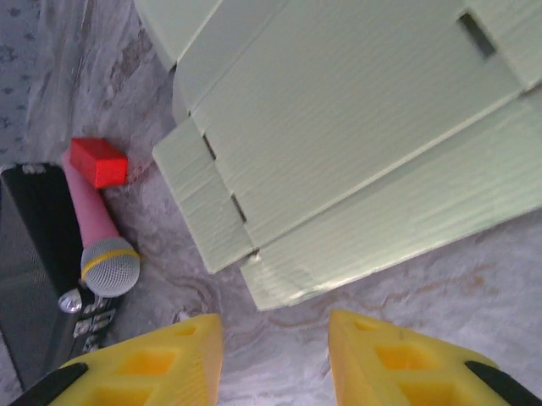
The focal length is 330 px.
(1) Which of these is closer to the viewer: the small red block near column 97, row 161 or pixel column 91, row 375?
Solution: pixel column 91, row 375
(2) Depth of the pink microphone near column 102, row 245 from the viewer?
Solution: 30.7 cm
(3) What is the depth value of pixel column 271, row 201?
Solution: 18.8 cm
